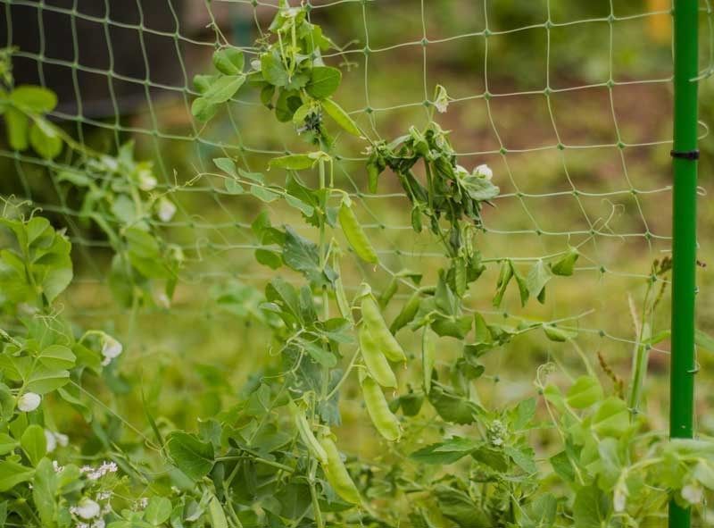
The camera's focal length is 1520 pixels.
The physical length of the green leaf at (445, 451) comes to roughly 0.07 m.
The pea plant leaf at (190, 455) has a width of 0.03 m.
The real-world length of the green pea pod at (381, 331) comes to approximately 0.07 m.
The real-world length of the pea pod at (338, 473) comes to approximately 0.07 m.
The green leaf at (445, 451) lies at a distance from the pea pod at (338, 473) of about 0.13 m.
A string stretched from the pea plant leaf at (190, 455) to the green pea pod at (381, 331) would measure 0.22 m.
